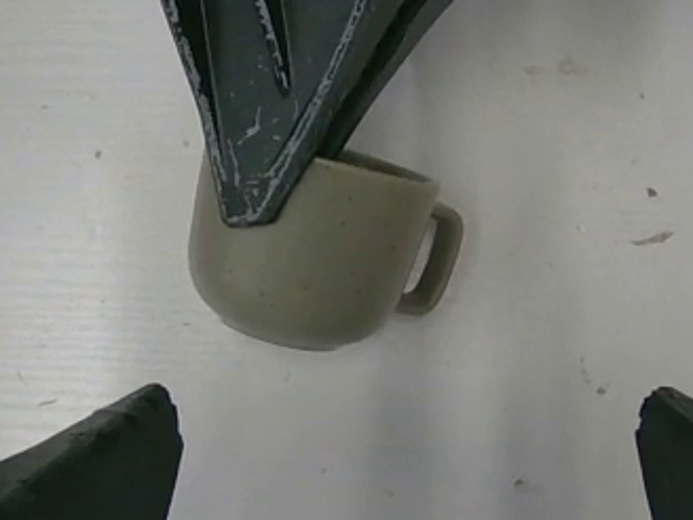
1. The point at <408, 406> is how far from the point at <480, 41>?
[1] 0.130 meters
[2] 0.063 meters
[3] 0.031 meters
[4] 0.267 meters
[1]
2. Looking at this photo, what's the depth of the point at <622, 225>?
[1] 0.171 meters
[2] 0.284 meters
[2]
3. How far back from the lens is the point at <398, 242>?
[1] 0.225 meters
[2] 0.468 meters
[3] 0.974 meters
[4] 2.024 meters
[1]
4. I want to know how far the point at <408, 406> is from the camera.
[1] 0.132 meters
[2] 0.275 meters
[2]
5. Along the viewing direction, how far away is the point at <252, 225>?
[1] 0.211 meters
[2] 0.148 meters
[1]
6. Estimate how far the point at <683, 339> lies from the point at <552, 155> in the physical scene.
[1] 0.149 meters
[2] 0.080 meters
[2]
